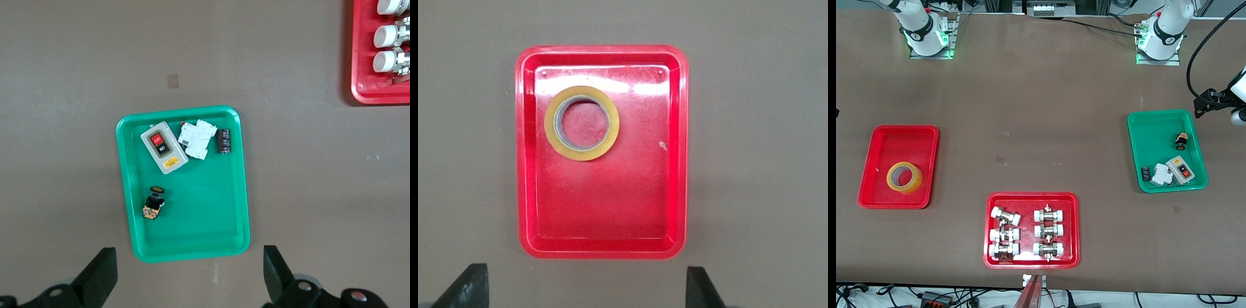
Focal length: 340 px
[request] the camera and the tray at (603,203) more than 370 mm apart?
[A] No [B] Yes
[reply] [B] Yes
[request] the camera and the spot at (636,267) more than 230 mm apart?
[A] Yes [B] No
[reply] [A] Yes
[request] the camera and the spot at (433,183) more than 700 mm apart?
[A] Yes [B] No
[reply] [B] No
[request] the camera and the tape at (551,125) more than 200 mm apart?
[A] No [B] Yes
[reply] [B] Yes
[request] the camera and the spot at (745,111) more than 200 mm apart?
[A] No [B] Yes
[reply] [B] Yes
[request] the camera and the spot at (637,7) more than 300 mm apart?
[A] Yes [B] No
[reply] [A] Yes
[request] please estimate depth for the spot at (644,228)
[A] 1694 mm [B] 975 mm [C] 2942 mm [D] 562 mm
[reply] [D] 562 mm
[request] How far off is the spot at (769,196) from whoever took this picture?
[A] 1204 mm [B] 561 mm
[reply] [B] 561 mm
